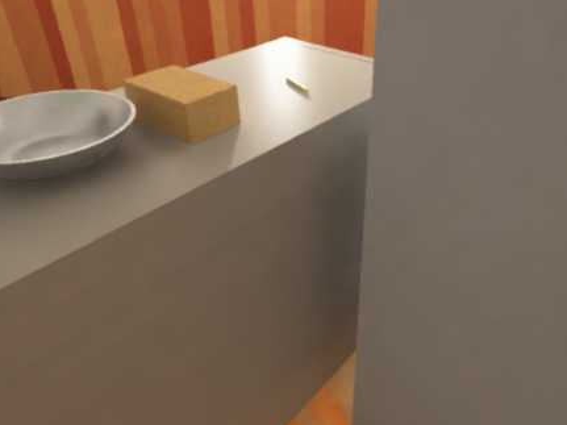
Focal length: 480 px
### Work out how far the box at pixel <183, 103> is from the bowl at pixel <38, 133>. Give it in centimetres. No need to be exact. Write numbers in words.
twelve centimetres

### The spot at pixel <30, 155> is how far from the spot at pixel <284, 148>? Give it in centimetres. No need to be exact. Write numbers in words.
nineteen centimetres

### How far does the camera sit from the spot at pixel <337, 392>? Give it in centimetres. No need to be exact. Write numbers in words.
sixty-two centimetres

### What is the direct line distance between the spot at pixel <158, 128> and the spot at pixel <434, 319>? Give it in centimetres. No need to be exact. Write numbers in words.
twenty-eight centimetres

### Give the depth of the spot at pixel <411, 87> relative to the camera. Give it in centimetres. No need to be exact. Write numbers in words.
thirty-one centimetres

### How far away from the viewer does the box at pixel <183, 103> sit? Give it in centimetres. No need to be exact. Write numbers in words.
thirty-seven centimetres

### What's the as-the-crow-flies distance from the spot at pixel <255, 73> to the spot at pixel <411, 87>? Give it in centimetres. No need to be exact. Write numbers in words.
twenty-five centimetres

